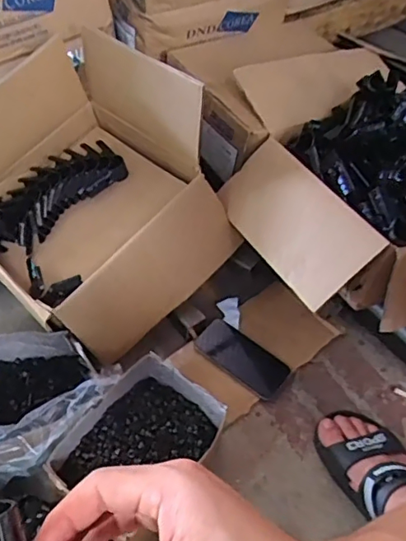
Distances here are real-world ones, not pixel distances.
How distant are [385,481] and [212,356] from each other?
303 millimetres

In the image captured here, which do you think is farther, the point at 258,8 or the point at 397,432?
the point at 258,8

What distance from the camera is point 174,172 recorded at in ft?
2.972

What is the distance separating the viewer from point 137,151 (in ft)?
3.143

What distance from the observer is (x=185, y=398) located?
0.758 m

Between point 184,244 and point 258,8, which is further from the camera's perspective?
point 258,8

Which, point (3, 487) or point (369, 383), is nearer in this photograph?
point (3, 487)

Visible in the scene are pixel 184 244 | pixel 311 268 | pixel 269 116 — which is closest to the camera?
pixel 311 268

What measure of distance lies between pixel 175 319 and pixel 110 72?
0.417 meters

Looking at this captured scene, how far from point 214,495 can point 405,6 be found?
1.394 m

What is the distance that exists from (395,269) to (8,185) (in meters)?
0.646

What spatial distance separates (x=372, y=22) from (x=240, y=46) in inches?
16.54

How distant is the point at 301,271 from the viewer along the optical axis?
76.1 centimetres

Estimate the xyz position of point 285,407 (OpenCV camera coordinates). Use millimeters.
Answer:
(122, 205, 805)

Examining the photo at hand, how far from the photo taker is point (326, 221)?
78.3 centimetres

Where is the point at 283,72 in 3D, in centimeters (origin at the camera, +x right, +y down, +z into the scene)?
(13.3, -33.1, 90.5)

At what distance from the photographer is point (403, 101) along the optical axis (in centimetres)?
77.1

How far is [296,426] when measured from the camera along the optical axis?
0.789 metres

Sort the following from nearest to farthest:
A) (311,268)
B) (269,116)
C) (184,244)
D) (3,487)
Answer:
1. (3,487)
2. (311,268)
3. (184,244)
4. (269,116)

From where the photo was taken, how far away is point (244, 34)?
107.4 cm

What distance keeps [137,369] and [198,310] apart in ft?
0.551

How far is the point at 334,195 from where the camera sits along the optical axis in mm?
783

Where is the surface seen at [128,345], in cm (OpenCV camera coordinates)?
(-11.7, 11.6, 81.8)
